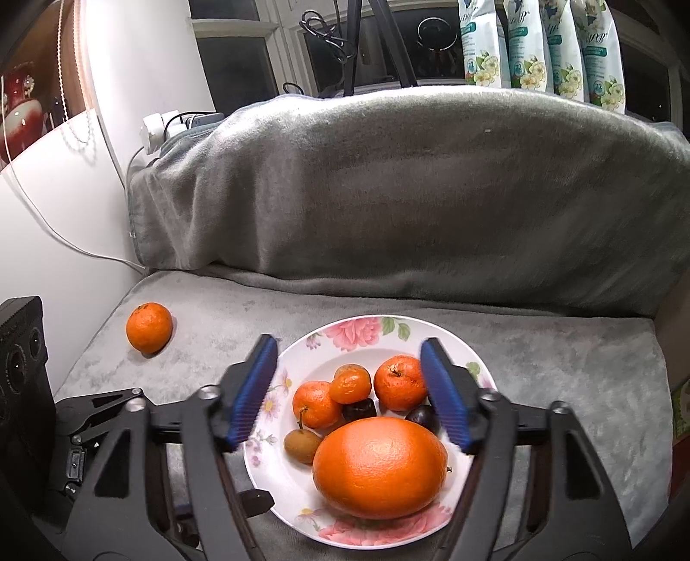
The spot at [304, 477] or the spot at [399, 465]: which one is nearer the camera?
spot at [399, 465]

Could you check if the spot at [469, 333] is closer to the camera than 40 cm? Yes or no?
Yes

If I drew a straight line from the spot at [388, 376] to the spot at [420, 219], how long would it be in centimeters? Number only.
12.6

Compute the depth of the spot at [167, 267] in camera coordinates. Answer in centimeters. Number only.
42.8

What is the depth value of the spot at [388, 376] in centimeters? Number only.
17.2

